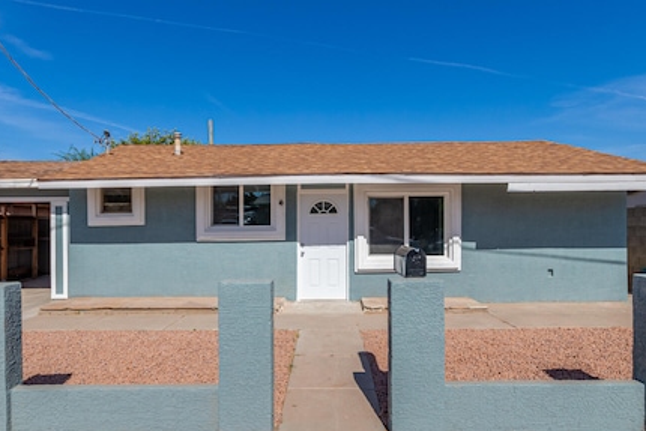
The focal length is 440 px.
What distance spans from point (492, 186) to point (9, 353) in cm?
857

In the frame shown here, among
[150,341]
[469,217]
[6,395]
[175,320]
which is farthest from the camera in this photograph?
[469,217]

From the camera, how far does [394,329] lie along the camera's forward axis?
3.48m

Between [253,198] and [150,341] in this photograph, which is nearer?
[150,341]

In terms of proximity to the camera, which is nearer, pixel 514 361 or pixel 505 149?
pixel 514 361

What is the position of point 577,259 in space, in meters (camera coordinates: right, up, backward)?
(5.34, -0.92, -9.30)

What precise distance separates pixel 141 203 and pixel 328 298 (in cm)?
442

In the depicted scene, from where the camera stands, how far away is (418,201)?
9326mm

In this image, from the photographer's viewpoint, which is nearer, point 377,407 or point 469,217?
point 377,407

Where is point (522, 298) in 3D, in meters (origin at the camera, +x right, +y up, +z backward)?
(4.17, -1.74, -9.27)

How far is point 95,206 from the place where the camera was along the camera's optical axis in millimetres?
9401

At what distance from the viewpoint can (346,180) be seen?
8576mm

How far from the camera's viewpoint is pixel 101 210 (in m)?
9.47

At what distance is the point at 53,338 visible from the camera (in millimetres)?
6623

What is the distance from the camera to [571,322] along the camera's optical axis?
7511mm

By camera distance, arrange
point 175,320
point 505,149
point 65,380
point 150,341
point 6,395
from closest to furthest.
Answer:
1. point 6,395
2. point 65,380
3. point 150,341
4. point 175,320
5. point 505,149

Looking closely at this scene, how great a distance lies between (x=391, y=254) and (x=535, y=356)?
4.09m

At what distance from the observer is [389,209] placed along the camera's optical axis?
30.7 feet

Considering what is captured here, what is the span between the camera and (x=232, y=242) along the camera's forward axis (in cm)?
929

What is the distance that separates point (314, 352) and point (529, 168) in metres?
5.94

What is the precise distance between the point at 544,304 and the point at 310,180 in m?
5.45

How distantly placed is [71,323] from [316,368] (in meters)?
5.04

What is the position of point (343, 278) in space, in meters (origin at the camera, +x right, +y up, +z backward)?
(0.42, -1.33, -9.26)
